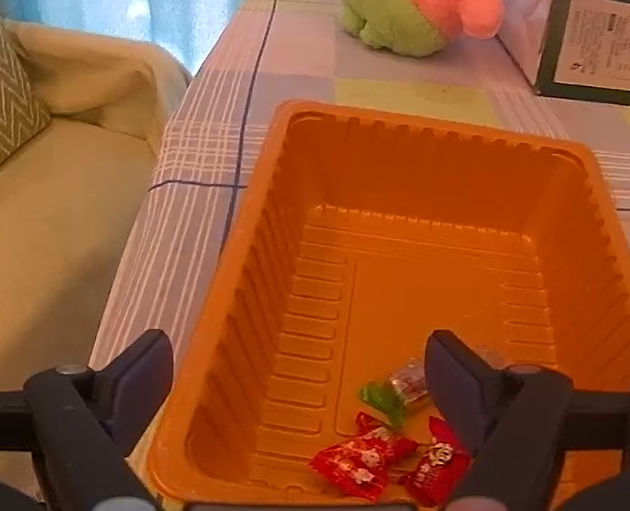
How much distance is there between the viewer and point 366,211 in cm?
40.9

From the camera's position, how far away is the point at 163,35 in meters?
1.136

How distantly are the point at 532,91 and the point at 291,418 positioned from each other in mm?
433

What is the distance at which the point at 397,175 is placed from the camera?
39.4 cm

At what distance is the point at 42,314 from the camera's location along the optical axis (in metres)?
0.763

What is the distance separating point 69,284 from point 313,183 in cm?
54.3

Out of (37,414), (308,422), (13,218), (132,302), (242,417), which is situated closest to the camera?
(37,414)

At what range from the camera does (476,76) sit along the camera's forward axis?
57.7 cm

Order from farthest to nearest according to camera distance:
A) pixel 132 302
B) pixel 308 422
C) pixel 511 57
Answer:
pixel 511 57 > pixel 132 302 > pixel 308 422

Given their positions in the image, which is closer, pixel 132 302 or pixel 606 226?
pixel 606 226

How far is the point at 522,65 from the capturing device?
589 millimetres

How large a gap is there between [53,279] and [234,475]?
2.120 feet

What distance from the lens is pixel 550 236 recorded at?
37.9cm

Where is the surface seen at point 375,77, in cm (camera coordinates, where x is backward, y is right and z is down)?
(-55.8, 5.8, -17.0)

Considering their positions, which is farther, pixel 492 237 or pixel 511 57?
pixel 511 57

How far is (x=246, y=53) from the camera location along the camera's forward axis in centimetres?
58.2

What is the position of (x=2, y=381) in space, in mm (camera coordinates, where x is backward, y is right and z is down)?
(-684, -395, 170)

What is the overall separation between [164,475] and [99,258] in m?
0.704

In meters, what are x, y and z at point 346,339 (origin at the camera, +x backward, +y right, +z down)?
(-0.332, 0.017, 0.047)

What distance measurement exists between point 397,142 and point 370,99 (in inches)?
6.34

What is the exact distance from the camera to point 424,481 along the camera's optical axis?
25.4 centimetres

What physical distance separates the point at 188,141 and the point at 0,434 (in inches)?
15.59

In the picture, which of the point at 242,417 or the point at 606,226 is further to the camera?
the point at 606,226
